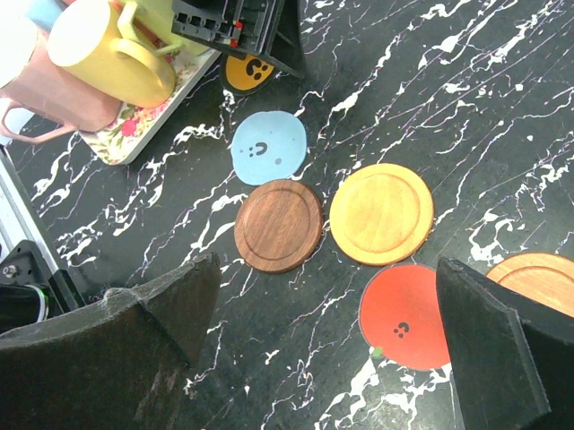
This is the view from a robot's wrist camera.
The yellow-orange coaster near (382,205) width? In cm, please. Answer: 8.9cm
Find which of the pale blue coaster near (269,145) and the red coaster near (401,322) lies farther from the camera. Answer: The pale blue coaster
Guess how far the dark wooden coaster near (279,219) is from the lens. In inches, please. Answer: 14.2in
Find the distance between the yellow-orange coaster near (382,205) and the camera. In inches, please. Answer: 13.1in
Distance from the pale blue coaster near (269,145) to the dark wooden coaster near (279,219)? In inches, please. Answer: 3.3in
